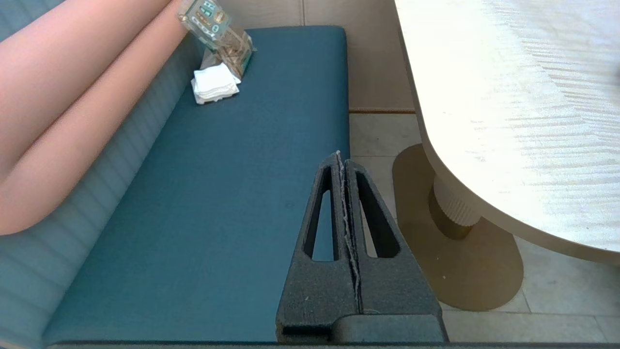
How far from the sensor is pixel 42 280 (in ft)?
2.04

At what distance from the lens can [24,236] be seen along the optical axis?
0.59 metres

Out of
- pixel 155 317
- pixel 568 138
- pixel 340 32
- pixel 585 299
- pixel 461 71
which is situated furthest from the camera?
pixel 340 32

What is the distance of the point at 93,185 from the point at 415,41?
0.76 metres

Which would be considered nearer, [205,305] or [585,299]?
[205,305]

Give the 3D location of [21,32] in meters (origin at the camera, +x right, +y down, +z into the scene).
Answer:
(-0.515, -0.255, 0.559)

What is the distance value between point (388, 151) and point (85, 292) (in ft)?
4.45

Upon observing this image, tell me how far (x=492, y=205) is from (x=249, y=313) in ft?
1.49

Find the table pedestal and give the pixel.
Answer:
(456, 213)

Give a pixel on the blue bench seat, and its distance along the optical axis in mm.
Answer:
(232, 194), 771 mm

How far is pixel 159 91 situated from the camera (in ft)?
3.18

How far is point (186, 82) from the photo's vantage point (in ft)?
3.64

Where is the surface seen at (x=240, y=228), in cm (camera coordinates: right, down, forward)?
(-15.8, 11.5, 70.4)

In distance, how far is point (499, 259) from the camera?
44.55 inches

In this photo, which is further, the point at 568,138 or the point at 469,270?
the point at 469,270

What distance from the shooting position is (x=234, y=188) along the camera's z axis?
2.576 ft

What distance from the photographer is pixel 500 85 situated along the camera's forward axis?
45.1 cm

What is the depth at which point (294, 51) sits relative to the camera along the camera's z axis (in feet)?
4.10

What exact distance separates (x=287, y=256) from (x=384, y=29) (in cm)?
123.2
